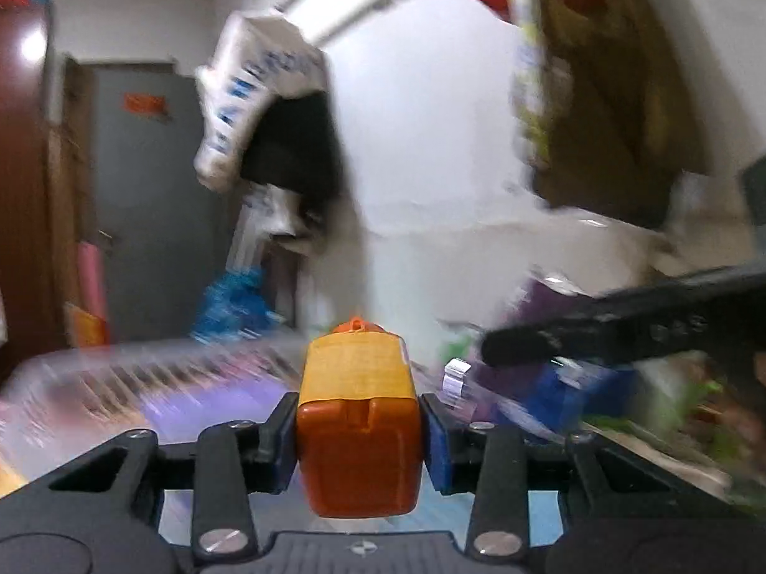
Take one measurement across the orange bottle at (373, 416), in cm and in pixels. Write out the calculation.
Actual span ≈ 3.4 cm
Edge pixels: (295, 421), (422, 414)
Span in the image = √((422 − 295)² + (421 − 414)²) = 127 px
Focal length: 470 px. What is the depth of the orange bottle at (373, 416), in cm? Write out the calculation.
Depth = focal length × actual span ÷ span in the image = 470 × 3.4 ÷ 127 = 12.6 cm
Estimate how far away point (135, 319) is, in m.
2.426
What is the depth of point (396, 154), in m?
1.242
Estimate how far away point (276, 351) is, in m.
0.425
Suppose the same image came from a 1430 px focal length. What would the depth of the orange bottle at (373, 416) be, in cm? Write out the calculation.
Depth = focal length × actual span ÷ span in the image = 1430 × 3.4 ÷ 127 = 38.3 cm
